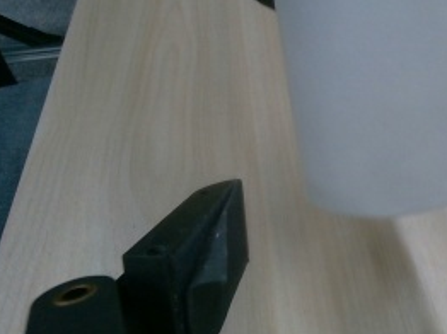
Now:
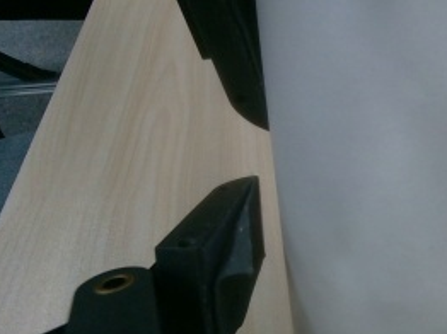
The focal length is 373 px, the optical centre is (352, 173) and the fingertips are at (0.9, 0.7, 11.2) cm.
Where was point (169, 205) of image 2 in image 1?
[185, 142]
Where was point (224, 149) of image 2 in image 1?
[232, 77]
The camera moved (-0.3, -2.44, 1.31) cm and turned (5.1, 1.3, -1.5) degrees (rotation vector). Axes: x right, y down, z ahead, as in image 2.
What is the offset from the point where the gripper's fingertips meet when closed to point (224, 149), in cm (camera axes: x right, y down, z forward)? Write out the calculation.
In image 1: (232, 77)
Lens distortion: small
Corrected for the turn = (232, 77) rotated by (-5.1, -1.3, 1.5) degrees = (227, 108)
Parallax in y = 108 - 149 = -41 px
Pixels from centre = 108 - 173 = -65 px
Depth = (focal length * move down - pixels from centre * move ahead) / parallax = (373 * (-2.44) - (-65) * 1.31) / (-41) = (-910.12 - (-85.15)) / (-41) = -824.97 / (-41) = 20.1 cm
Right of the camera = (x - centre x) * depth / focal length = (224 - 352) * 20.1 / 373 = -6.9 cm
Down from the camera = (y - centre y) * depth / focal length = (149 - 173) * 20.1 / 373 = -1.3 cm
Offset = (right, down, depth) - fingertips = (-6.9, -1.3, 20.1) - (0.9, 0.7, 11.2) = (-7.8, -2.0, 8.9) cm
Between the fingers? no
